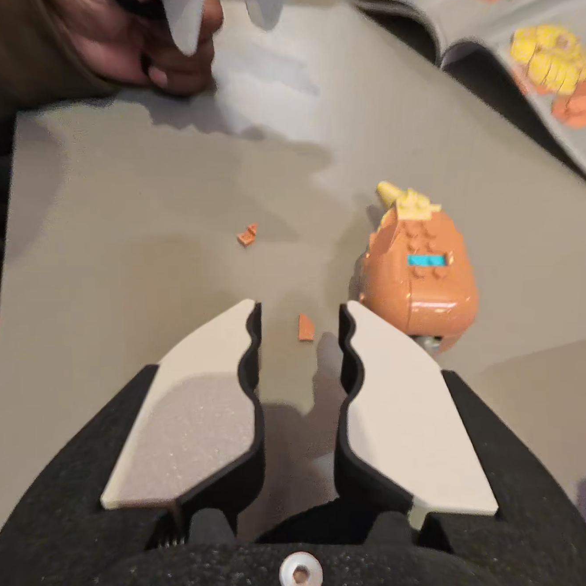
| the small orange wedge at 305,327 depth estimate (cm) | 19 |
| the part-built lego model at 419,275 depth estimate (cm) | 14 |
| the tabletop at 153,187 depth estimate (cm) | 25 |
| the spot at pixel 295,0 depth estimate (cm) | 35 |
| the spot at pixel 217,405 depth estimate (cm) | 8 |
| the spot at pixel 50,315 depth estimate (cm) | 20 |
